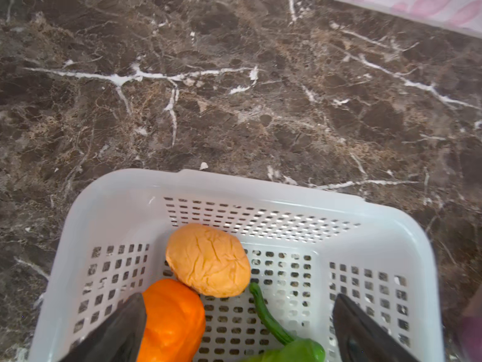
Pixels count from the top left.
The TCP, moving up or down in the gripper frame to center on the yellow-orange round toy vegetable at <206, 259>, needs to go 40 mm down.
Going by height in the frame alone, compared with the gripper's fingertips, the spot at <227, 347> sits lower.
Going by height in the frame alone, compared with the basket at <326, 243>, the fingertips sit lower.
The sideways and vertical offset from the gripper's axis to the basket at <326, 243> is 103 mm to the right and 72 mm down.
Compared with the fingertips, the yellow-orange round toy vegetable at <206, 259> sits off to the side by 24 mm to the left.
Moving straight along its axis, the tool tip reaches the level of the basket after 120 mm.
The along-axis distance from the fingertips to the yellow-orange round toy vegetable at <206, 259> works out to 68 mm.
